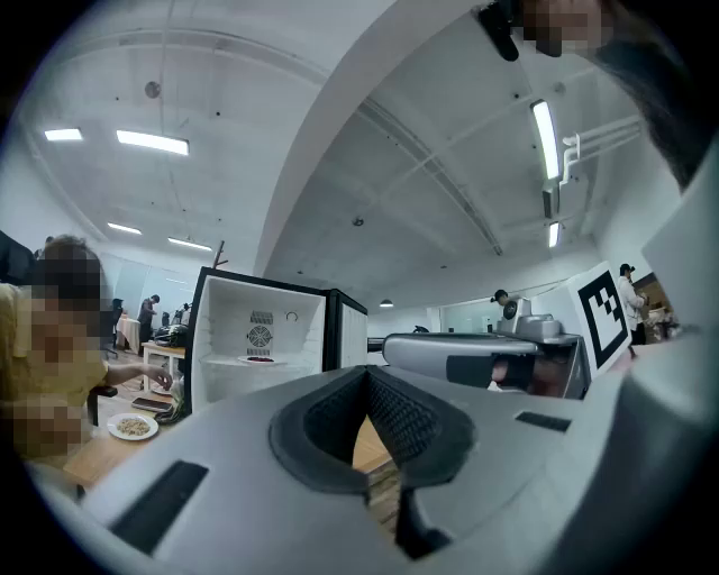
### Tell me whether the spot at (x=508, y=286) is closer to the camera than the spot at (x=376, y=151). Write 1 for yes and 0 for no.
0

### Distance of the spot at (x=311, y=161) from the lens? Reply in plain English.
Maybe 3.2 feet.

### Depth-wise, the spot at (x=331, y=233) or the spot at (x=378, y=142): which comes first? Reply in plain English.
The spot at (x=378, y=142), it seems.

